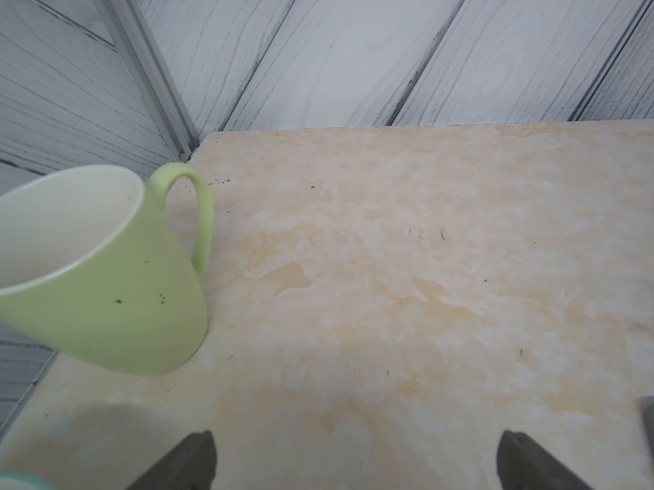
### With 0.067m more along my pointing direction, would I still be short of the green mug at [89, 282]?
No.

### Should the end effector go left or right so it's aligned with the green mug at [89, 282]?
Hmm, left.

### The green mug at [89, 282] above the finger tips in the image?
Yes.

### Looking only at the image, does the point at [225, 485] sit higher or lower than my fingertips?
The point at [225, 485] is lower in the image.

